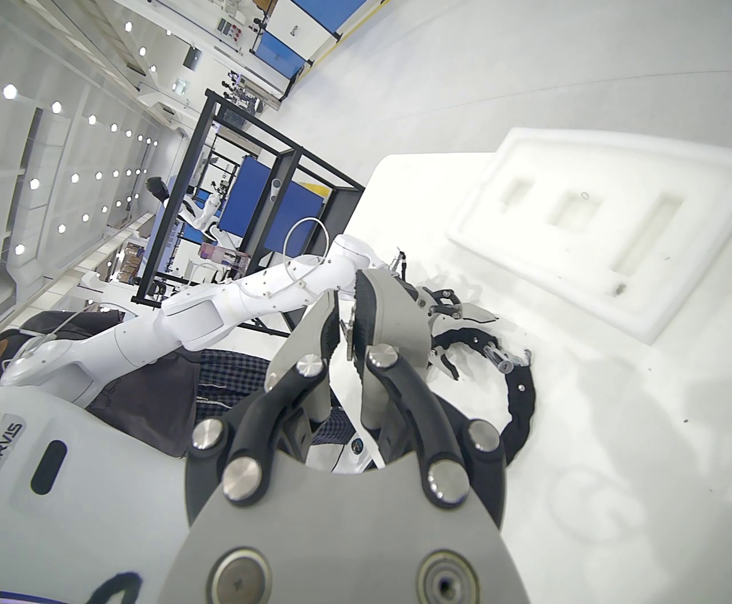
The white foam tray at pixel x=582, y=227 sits 0.315 metres from the camera.
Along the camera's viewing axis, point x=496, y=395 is 0.372 metres out.
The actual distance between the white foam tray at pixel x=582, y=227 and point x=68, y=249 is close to 7.723 metres.
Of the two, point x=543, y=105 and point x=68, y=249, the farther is point x=68, y=249.
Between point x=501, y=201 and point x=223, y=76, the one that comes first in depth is point x=501, y=201.
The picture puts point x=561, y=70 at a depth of 1.046 metres.
